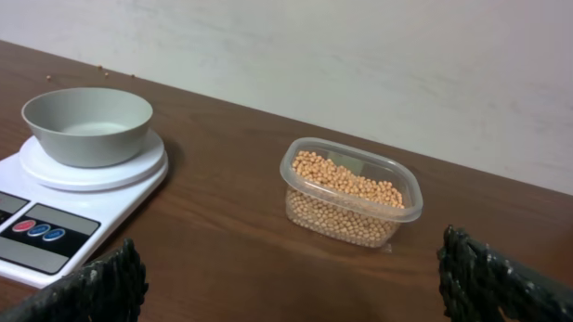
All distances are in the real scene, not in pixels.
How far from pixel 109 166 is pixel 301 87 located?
1.252 feet

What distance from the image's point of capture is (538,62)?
19.92 inches

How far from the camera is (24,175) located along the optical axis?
29.7 centimetres

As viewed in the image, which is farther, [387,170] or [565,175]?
[565,175]

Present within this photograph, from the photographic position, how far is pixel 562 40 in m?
0.487

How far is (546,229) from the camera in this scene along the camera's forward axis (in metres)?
0.471

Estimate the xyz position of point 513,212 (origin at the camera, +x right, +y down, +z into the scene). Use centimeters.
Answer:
(37.4, 8.4, 49.6)

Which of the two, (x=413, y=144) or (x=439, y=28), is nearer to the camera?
(x=439, y=28)

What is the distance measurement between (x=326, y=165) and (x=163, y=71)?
43.6 centimetres

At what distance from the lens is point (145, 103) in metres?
0.351

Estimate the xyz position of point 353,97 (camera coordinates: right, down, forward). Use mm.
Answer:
(129, -122, 583)

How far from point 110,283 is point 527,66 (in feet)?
2.163

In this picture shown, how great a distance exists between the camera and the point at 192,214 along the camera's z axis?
1.101ft

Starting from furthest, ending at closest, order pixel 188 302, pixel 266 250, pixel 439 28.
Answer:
pixel 439 28 > pixel 266 250 > pixel 188 302

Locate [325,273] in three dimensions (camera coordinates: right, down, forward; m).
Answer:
(0.039, 0.114, 0.306)

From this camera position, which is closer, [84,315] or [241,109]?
[84,315]

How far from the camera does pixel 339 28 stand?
52.8 centimetres

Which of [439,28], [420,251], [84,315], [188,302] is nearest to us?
[84,315]

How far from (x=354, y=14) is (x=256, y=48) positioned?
185 millimetres

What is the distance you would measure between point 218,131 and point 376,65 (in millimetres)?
307

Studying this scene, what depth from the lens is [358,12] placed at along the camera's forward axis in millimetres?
511

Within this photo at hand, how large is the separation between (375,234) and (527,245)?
260 millimetres

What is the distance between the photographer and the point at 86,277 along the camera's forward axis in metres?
0.075
